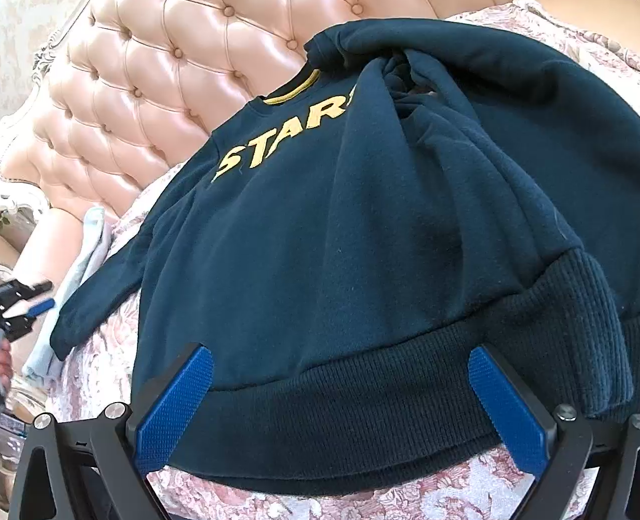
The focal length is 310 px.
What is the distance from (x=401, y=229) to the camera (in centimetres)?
11.4

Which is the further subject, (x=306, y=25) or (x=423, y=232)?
(x=306, y=25)

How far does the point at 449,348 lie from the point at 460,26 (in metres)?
0.183

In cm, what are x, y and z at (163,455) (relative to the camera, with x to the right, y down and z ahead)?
(-4.4, 5.4, 6.5)

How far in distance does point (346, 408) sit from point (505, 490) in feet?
0.241

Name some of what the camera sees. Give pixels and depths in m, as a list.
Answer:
- navy sweatshirt [395,222]: 0.116 m

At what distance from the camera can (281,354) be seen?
5.14 inches

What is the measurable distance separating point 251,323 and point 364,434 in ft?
0.244

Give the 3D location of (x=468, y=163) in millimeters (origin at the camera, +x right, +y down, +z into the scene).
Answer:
(55, -36, 101)

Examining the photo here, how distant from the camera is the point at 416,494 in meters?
0.094

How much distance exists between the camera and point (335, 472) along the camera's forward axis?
0.340 feet

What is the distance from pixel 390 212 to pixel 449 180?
0.087 feet

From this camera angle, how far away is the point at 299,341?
128mm

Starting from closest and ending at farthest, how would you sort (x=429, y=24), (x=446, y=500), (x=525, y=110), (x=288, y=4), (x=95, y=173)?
(x=446, y=500) < (x=525, y=110) < (x=429, y=24) < (x=288, y=4) < (x=95, y=173)

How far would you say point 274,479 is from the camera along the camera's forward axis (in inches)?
4.64

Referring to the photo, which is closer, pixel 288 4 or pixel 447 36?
pixel 447 36

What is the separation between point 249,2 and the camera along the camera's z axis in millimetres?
402

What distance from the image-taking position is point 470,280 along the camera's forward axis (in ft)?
0.306
